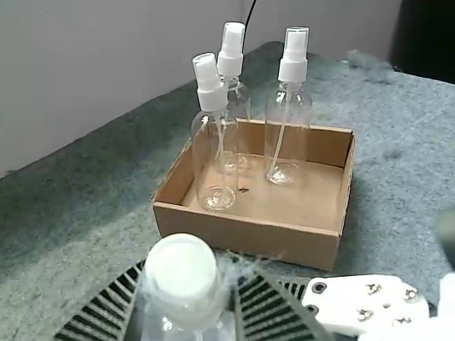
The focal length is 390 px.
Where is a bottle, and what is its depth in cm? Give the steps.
Position in the image: (289, 105)
Edge pixels: (284, 183), (293, 27)
Apparent size = sqrt((293 - 284)^2 + (183 - 27)^2) = 156 px
Physical size: about 14.7 cm
Distance from the camera = focal length * physical size / apparent size = 390 * 14.7 / 156 = 36.8 cm
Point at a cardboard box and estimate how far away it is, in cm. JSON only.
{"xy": [308, 234], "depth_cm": 29.0}
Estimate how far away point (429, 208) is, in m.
0.35
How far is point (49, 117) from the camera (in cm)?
46.9
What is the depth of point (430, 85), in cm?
51.9
